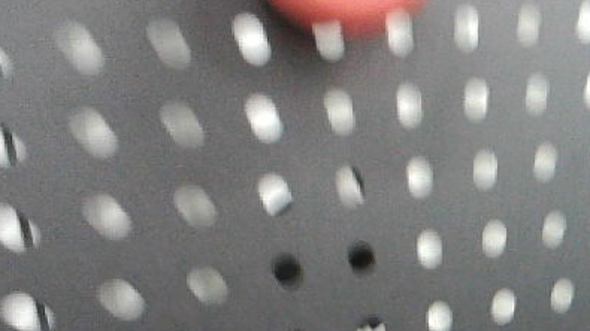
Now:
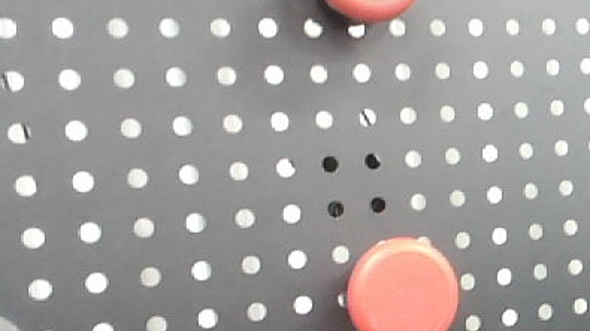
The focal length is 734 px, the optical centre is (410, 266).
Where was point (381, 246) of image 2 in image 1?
out of view
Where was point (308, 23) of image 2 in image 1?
[240, 32]
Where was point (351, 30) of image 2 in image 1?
[319, 35]
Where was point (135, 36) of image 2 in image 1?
out of view
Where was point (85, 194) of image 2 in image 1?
out of view
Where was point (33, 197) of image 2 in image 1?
out of view
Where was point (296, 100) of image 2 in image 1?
[224, 166]
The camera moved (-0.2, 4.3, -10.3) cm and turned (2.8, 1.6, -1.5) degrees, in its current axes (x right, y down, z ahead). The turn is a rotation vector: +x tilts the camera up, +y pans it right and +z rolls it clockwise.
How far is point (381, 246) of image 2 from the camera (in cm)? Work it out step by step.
Match in image 1: out of view, so can't triangulate
Estimated depth ≈ 24.2 cm
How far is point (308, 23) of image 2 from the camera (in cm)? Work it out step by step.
Match in image 1: (240, 32)
Lens distortion: small
Without the rotation = (240, 32) rotated by (-2.8, -1.6, 1.5) degrees = (227, 65)
Shift in x = 227 - 308 = -81 px
Pixels from centre = 227 - 410 = -183 px
Depth = (focal length × move right - pixels from centre × move ahead) / shift = (734 × (-0.2) - (-183) × (-10.3)) / (-81) = (-146.8 - 1884.9) / (-81) = -2031.7 / (-81) = 25.1 cm
